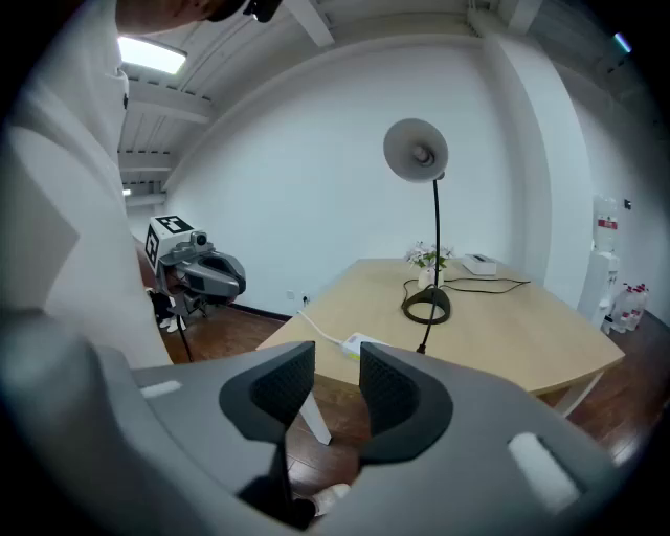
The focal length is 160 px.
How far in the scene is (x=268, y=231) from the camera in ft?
4.885

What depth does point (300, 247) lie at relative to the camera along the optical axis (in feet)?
4.592

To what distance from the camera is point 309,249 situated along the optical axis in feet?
4.501

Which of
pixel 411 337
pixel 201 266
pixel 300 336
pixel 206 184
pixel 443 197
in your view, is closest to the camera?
pixel 201 266

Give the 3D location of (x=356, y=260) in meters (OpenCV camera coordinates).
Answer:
(0.158, -0.046, 1.234)

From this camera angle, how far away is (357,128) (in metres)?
0.934

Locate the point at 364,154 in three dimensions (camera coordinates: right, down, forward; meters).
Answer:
(0.202, -0.793, 0.979)

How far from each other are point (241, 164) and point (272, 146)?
0.474 m

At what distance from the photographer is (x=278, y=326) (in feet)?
5.905

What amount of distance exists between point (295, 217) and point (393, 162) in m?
1.127

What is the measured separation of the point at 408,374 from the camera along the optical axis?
6.2 cm

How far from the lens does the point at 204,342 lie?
150.1 cm

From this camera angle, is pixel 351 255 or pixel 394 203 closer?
pixel 394 203

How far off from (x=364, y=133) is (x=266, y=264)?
4.964ft

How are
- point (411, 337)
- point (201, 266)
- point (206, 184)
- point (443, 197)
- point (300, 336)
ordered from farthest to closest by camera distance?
point (206, 184) > point (443, 197) > point (300, 336) > point (411, 337) > point (201, 266)

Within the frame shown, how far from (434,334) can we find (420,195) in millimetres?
928

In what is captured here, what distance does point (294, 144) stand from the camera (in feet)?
3.721

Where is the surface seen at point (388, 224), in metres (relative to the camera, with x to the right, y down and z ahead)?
(0.371, -0.292, 1.067)

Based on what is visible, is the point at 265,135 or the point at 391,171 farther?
the point at 265,135

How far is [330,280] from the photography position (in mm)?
1387

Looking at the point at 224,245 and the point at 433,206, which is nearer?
the point at 433,206

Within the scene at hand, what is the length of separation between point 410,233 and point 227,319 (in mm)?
2523

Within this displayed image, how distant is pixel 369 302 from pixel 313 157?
1.184 meters
